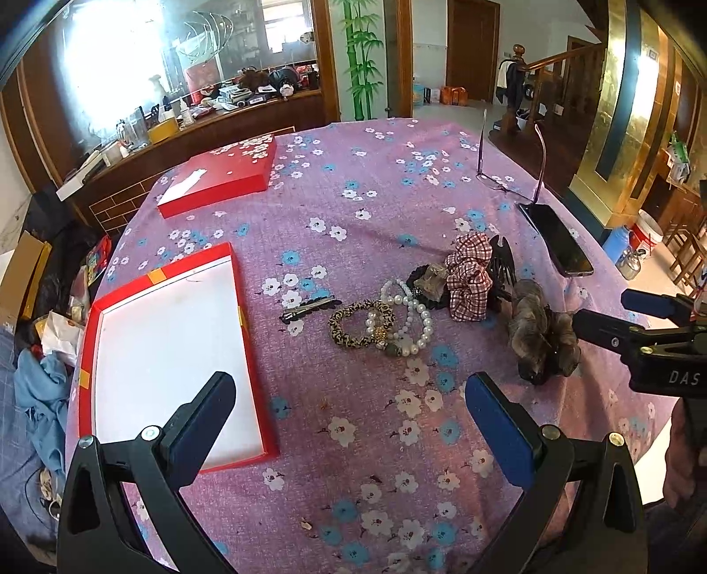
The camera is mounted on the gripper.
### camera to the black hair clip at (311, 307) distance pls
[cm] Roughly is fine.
29 centimeters

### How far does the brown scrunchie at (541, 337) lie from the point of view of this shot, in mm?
195 millimeters

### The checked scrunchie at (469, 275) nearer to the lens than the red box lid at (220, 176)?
yes

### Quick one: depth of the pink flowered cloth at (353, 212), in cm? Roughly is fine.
39 centimeters

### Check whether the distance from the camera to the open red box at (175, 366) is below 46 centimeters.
yes

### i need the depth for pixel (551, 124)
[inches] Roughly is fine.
72 inches

